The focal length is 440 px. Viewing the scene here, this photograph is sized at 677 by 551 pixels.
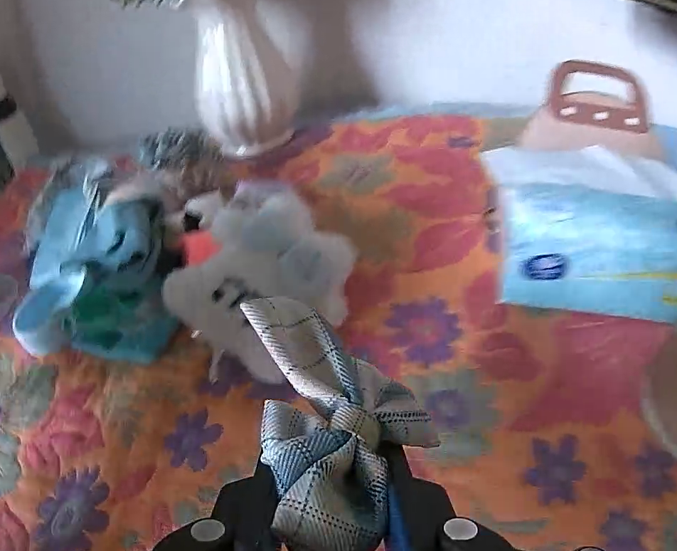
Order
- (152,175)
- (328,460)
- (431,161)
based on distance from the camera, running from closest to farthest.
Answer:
1. (328,460)
2. (152,175)
3. (431,161)

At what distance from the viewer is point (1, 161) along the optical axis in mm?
515

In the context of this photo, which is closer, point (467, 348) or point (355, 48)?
point (467, 348)

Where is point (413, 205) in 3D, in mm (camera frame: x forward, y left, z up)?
(312, -54, 51)

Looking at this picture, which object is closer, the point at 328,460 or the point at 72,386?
the point at 328,460

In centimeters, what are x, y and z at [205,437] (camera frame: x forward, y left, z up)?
(18.9, 6.2, -7.5)

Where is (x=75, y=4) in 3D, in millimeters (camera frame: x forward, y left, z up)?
(417, 335, 370)

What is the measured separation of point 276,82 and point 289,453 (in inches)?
14.40

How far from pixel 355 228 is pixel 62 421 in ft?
0.73

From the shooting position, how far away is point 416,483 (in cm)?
8.9

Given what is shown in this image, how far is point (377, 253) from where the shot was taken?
274mm

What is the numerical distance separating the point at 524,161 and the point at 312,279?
5.50 inches

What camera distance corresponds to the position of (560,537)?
0.428 ft

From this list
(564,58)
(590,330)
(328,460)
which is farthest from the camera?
(564,58)

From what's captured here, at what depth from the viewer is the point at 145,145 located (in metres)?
0.29

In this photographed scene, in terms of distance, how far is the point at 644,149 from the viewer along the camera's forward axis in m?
0.23

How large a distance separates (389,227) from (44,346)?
24.5 cm

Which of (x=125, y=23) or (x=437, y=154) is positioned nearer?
(x=437, y=154)

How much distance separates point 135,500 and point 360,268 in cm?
18.0

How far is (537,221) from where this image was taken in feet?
0.62

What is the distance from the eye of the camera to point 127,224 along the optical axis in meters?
0.27

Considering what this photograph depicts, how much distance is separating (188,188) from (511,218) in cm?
22.6

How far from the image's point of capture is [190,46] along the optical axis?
0.47 m
